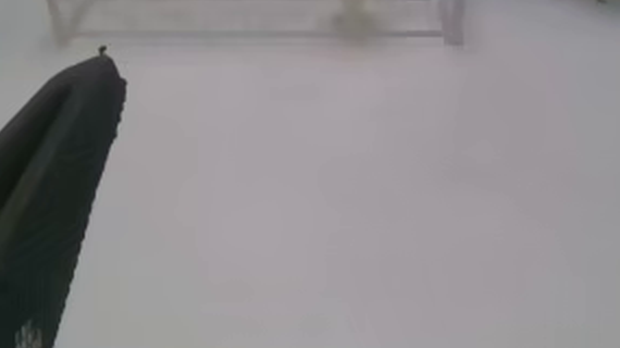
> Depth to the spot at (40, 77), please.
Its depth is about 391 millimeters.
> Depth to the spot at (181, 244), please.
Its depth is about 302 millimeters.
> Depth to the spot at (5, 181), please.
Its depth is about 94 millimeters.
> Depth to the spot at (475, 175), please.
Its depth is about 327 millimeters.
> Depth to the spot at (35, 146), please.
Its depth is about 99 millimeters.
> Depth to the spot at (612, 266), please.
Its depth is about 286 millimeters.
